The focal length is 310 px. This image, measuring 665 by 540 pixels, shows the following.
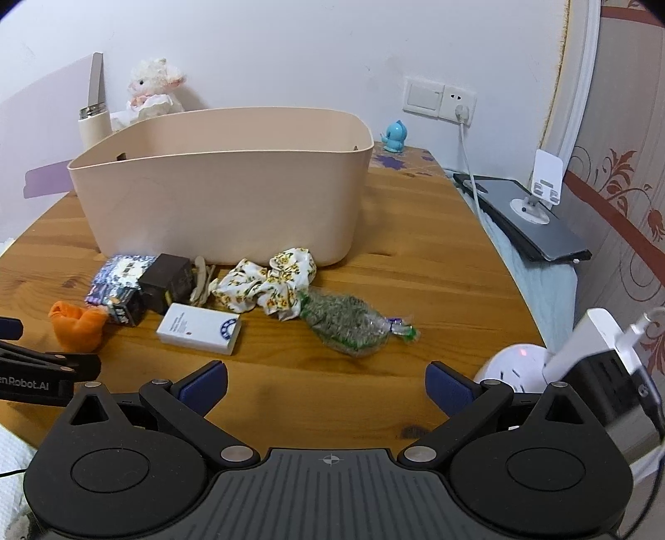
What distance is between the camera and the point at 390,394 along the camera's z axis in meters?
0.20

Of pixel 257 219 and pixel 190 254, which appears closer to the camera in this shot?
pixel 257 219

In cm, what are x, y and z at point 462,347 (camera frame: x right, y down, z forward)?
(10.7, 4.5, 23.3)

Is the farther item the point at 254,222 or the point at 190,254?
the point at 190,254

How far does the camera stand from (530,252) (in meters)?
0.47

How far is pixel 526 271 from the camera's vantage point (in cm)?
48.5

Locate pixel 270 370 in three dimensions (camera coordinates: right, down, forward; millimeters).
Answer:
(-40, 54, 205)

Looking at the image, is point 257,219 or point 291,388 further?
point 257,219

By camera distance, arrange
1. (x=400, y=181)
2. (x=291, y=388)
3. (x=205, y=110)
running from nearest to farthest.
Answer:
(x=291, y=388) < (x=205, y=110) < (x=400, y=181)

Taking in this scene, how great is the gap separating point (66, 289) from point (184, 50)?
0.61 meters

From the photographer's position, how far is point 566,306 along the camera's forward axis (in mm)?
480

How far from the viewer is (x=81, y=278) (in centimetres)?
25.3

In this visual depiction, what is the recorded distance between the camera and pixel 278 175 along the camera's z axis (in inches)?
8.24

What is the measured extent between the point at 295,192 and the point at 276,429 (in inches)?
6.44

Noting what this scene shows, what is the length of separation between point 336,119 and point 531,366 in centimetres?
33.8

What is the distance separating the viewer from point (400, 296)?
27.2 centimetres

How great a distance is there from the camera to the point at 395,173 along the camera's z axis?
503mm

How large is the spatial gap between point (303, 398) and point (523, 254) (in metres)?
0.50

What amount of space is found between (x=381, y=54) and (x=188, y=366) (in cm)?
67.7

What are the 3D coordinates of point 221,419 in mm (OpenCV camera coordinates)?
(-67, 79, 174)

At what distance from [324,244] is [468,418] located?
210 mm

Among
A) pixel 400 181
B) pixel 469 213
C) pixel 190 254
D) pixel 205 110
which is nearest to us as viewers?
pixel 190 254

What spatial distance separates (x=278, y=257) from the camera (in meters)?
0.25
